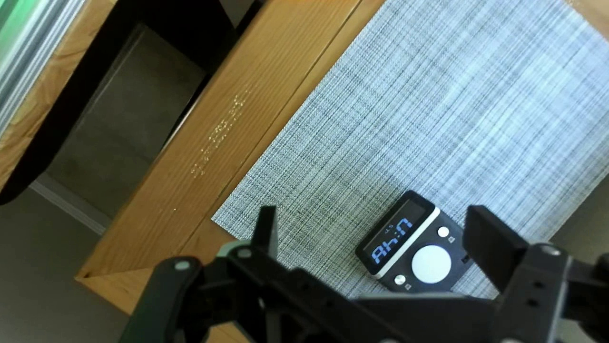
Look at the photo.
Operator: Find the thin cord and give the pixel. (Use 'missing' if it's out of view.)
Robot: missing
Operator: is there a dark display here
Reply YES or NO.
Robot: YES.
